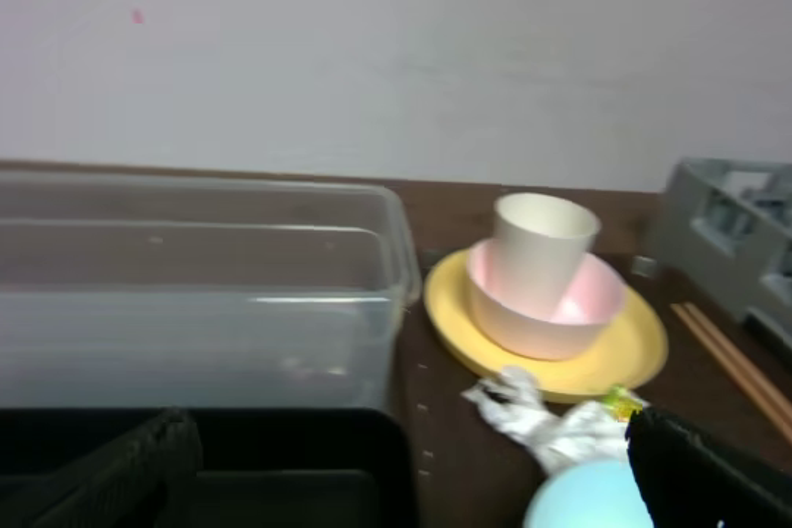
Should a centred tool travel away from or towards the right side of the frame to grab the yellow plate located at (624, 358)?
(A) towards
(B) away from

A

What sign is the white tissue located at (581, 437)'s horizontal offset from centre if leftward counts as positive, negative or positive?
(A) negative
(B) positive

A

Does the right half of the photo contain more or less of the yellow plate located at (624, 358) than the left half?
(A) more
(B) less

A

If I push the white tissue located at (581, 437) from its right side, will it move toward the centre or away from the centre of the photo?
(A) toward the centre
(B) away from the centre

A

